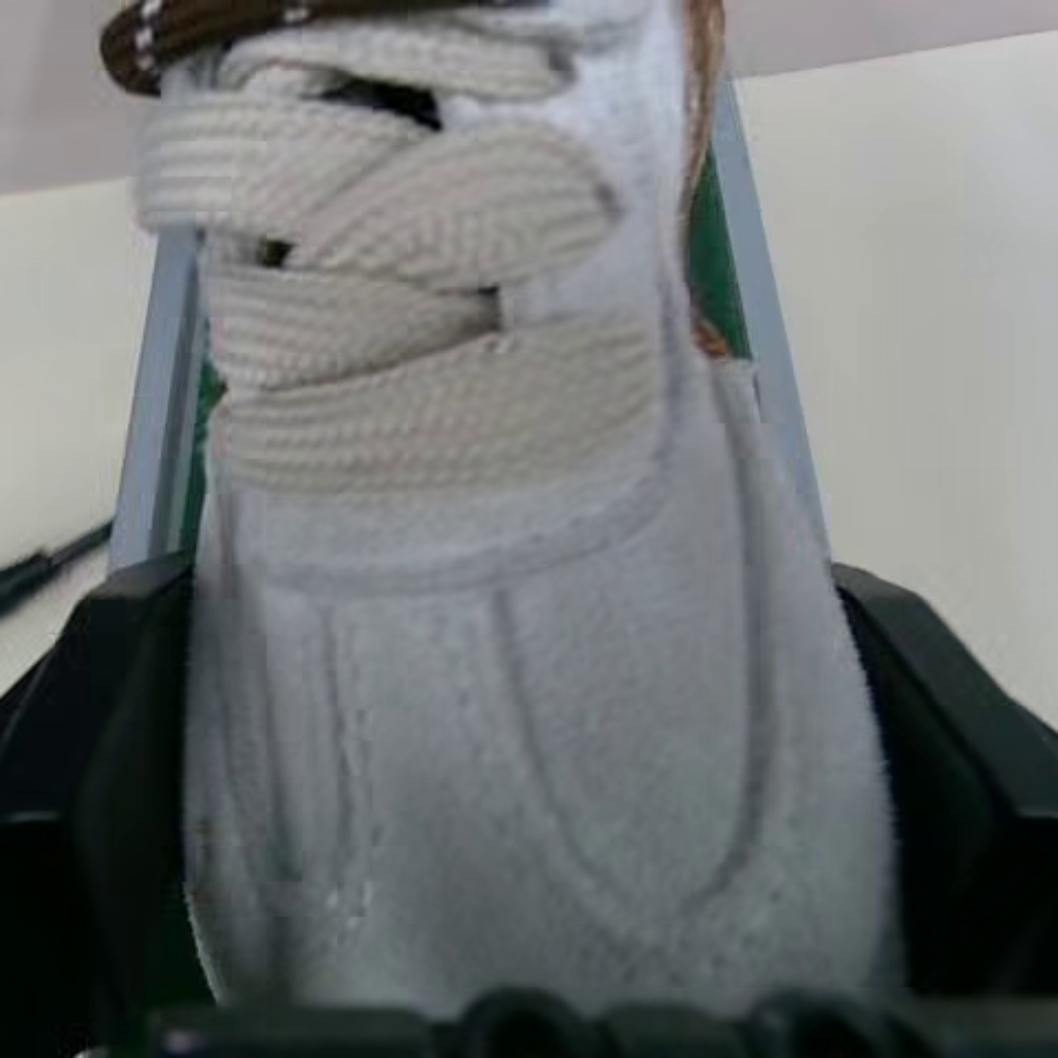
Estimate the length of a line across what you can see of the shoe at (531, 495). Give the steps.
Actual span ≈ 4.8 cm
Endpoints: (200, 529), (779, 470)
Span in pixels = √((779 - 200)² + (529 - 470)²) = 582 px
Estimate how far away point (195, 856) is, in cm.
7.3
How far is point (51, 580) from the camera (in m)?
0.192
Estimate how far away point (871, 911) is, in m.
0.063
